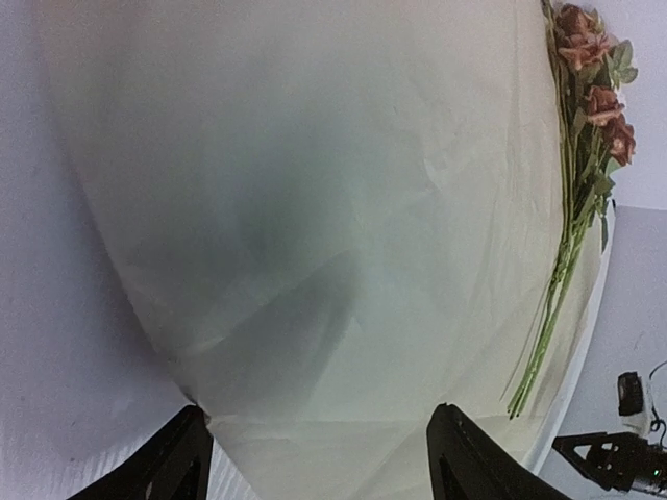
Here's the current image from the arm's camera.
**Question:** Q: fingertip offset to the paper @ 314,208 in gripper frame?
A) left: 0.4 cm, down: 4.6 cm, forward: 5.3 cm B) left: 0.4 cm, up: 4.6 cm, forward: 5.3 cm
**Answer:** B

**Question:** Robot self-check: advance 56 cm in gripper direction; still short of the flowers @ 589,125?
A) No B) Yes
**Answer:** A

**Question:** you need to point at the flowers @ 589,125 - up or down in your camera picture?
A) up B) down
**Answer:** A

**Question:** For the next grasp on the flowers @ 589,125, shift left or shift right?
A) right B) left
**Answer:** A

